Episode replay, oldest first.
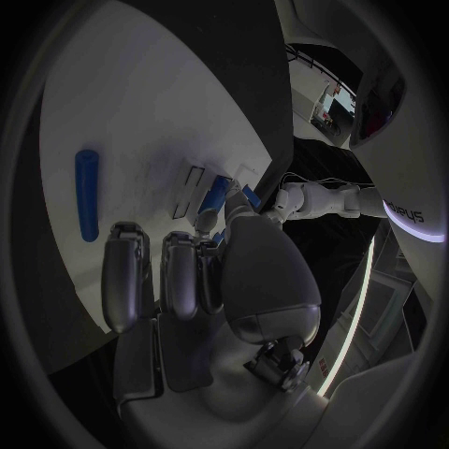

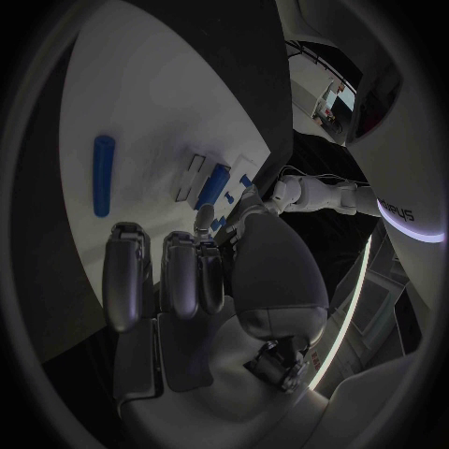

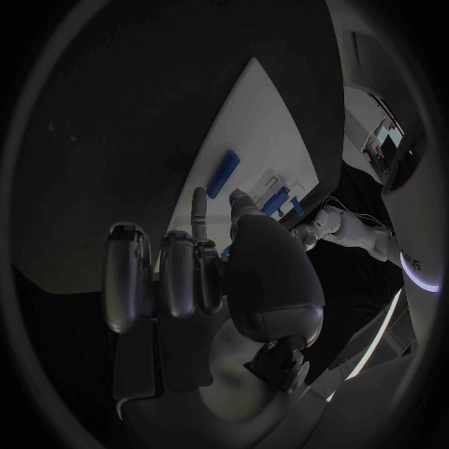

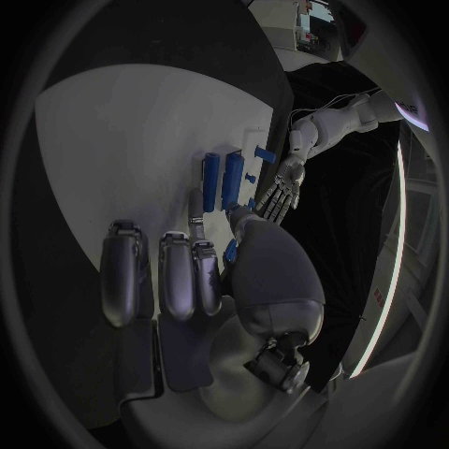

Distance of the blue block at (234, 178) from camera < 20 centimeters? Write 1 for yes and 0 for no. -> 1
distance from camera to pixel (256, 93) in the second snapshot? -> About 13.1 centimeters
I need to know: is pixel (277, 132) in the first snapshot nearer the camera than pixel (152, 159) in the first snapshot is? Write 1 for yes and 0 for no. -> 0
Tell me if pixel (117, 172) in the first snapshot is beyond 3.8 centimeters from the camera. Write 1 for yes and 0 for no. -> 1
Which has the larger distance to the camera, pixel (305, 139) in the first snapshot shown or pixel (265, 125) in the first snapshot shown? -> Pixel (305, 139) in the first snapshot shown
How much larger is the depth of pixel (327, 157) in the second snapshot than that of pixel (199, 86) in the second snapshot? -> About 94.1 centimeters
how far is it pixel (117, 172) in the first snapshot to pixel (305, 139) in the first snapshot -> About 162.2 centimeters
